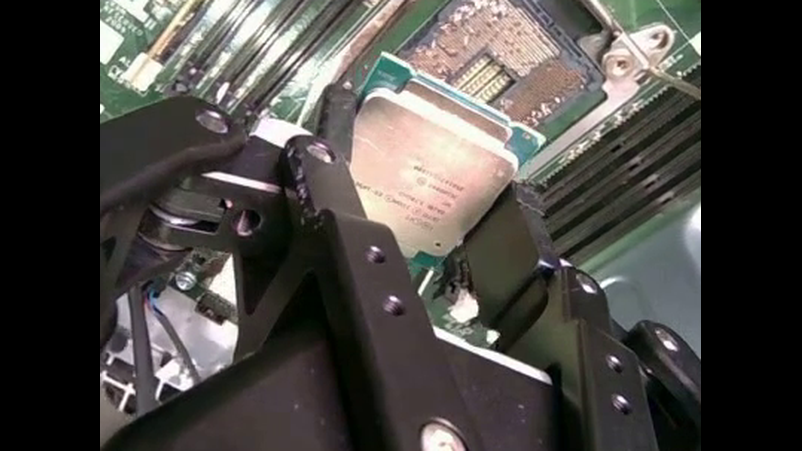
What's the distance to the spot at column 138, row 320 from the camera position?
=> Roughly 20.7 cm.
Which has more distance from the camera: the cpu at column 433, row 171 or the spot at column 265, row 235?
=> That would be the cpu at column 433, row 171.
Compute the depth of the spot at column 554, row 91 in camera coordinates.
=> I'd estimate 18.1 cm.
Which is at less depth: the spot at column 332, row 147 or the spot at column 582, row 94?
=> That would be the spot at column 332, row 147.
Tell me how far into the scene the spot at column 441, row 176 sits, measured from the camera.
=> Around 14.7 cm.
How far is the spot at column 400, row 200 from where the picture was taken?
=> 15.2 cm.
